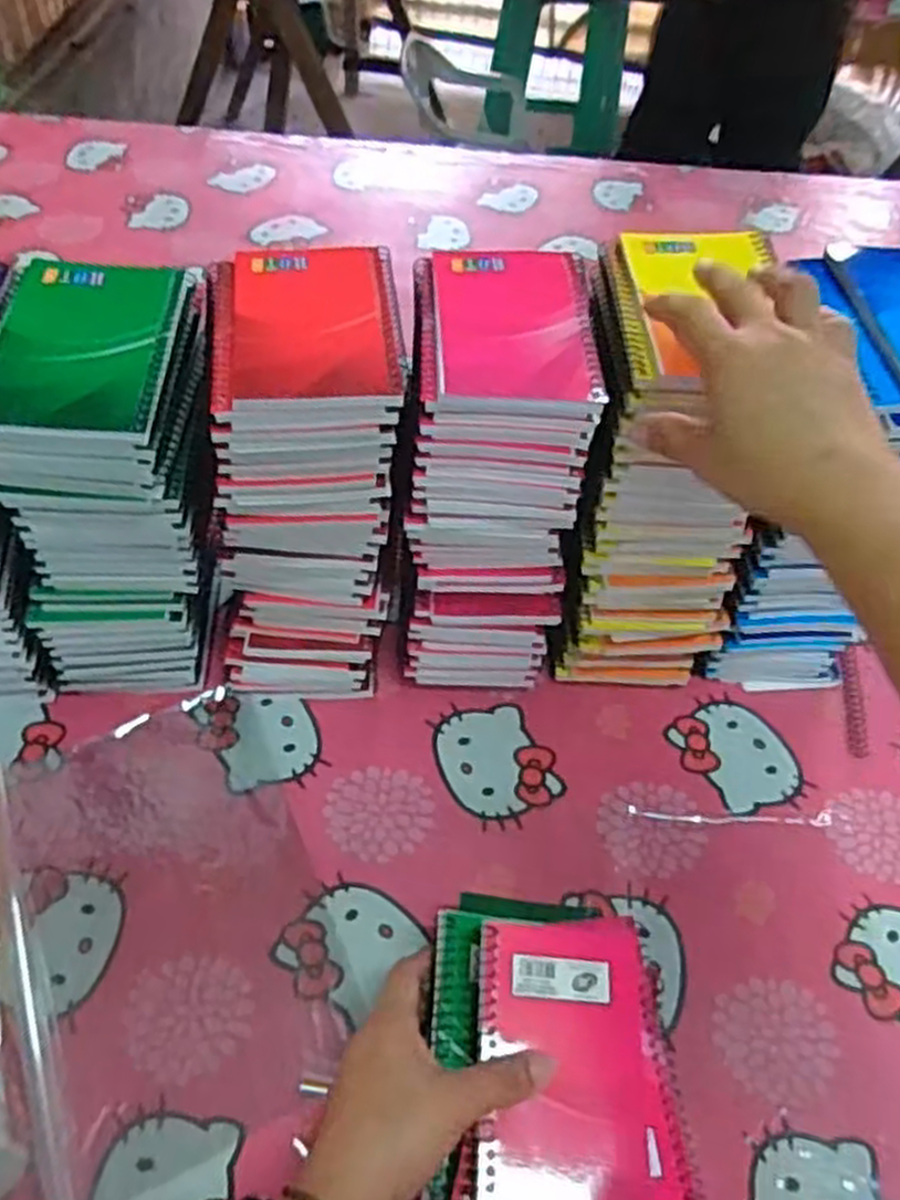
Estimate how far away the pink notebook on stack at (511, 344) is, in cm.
46.4
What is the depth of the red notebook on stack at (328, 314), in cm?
45.3
